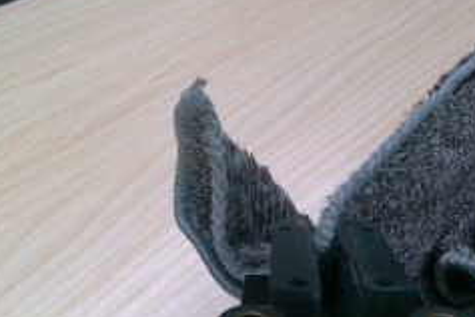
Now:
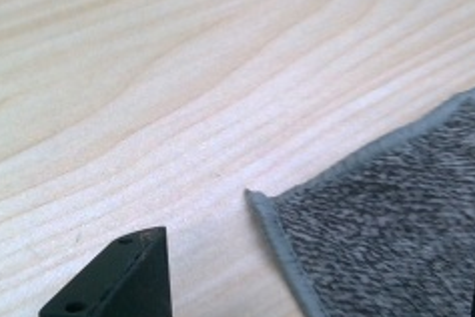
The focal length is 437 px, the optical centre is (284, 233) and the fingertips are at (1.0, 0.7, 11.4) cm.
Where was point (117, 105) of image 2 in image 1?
[0, 270]
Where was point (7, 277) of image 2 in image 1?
out of view
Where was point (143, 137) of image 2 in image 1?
[19, 290]
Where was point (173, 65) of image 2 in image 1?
[40, 234]
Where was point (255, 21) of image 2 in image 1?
[98, 190]
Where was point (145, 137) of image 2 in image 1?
[20, 289]
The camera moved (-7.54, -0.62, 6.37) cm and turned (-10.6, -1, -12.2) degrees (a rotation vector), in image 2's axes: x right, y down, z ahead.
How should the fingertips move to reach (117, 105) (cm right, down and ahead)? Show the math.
In image 1: (0, 270)
Lens distortion: small
With the camera's turn undone = (0, 270) rotated by (10.6, 1, 12.2) degrees = (14, 129)
Parallax in x = 14 - 117 = -103 px
Pixels from centre = 14 - 284 = -270 px
Depth = (focal length * move right - pixels from centre * move ahead) / parallax = (437 * (-7.54) - (-270) * 6.37) / (-103) = (-3294.98 - (-1719.9)) / (-103) = -1575.08 / (-103) = 15.3 cm
Right of the camera = (x - centre x) * depth / focal length = (117 - 284) * 15.3 / 437 = -5.8 cm
Down from the camera = (y - centre y) * depth / focal length = (105 - 233) * 15.3 / 437 = -4.5 cm
Offset = (right, down, depth) - fingertips = (-5.8, -4.5, 15.3) - (1.0, 0.7, 11.4) = (-6.8, -5.2, 3.9) cm
Between the fingers? no
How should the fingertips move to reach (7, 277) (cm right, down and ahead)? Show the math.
In image 1: out of view, so can't triangulate
Depth by eye ~ 12.1 cm
Right of the camera ~ -7.8 cm
Down from the camera ~ 1.3 cm
Offset = (right, down, depth) - fingertips = (-7.8, 1.3, 12.1) - (1.0, 0.7, 11.4) = (-8.8, 0.6, 0.7) cm
Between the fingers? no
